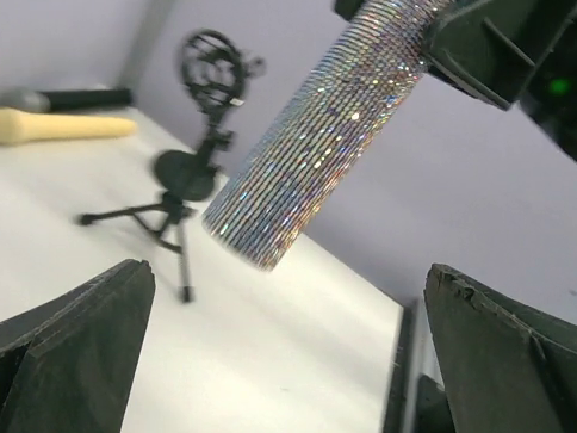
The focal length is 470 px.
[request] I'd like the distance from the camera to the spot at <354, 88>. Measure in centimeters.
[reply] The spot at <354, 88> sits about 17.2 centimeters away.
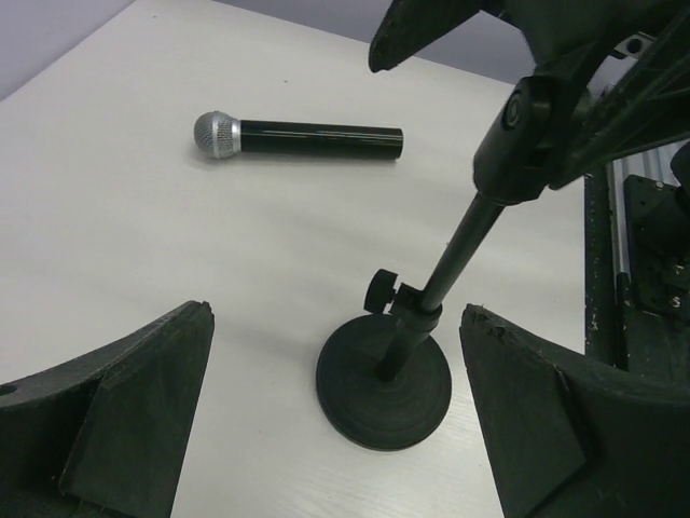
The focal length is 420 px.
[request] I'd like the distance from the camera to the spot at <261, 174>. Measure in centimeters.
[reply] The spot at <261, 174> sits about 47.7 centimeters away.
